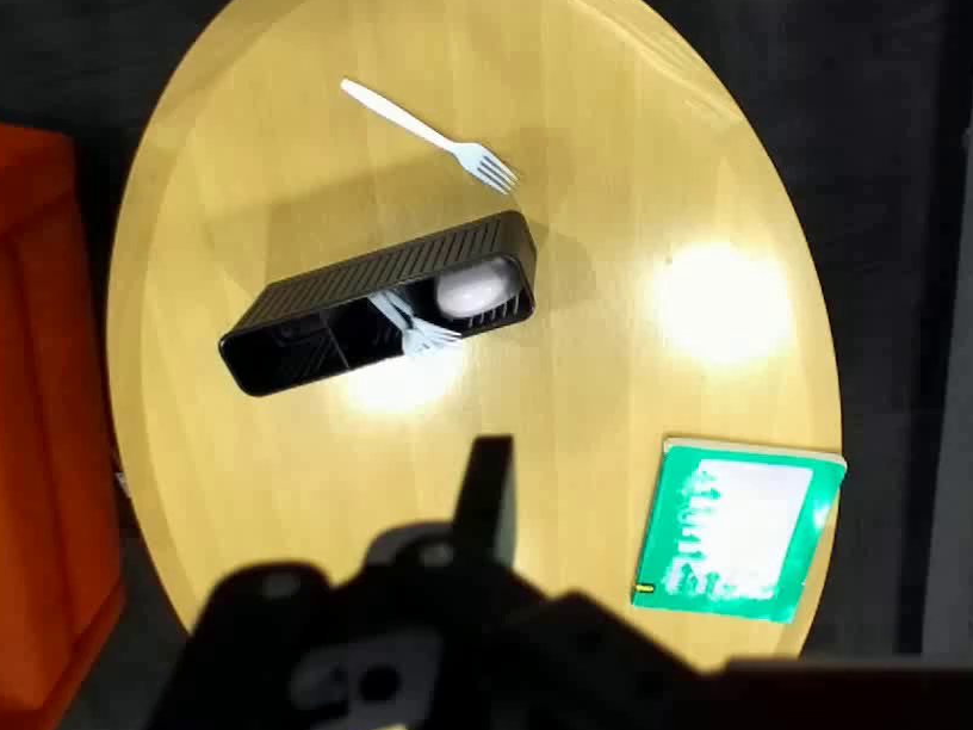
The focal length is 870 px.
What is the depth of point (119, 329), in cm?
82.1
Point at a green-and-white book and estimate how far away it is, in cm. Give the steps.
Location: (731, 530)
Edge pixels: (649, 521), (820, 540)
Apparent span = √((820 - 649)² + (540 - 521)²) = 172 px
Actual span ≈ 19.7 cm
Depth = focal length · actual span / apparent span = 870 · 19.7 / 172 = 99.6 cm
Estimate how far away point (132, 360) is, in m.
0.838
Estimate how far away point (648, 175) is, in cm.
78.2
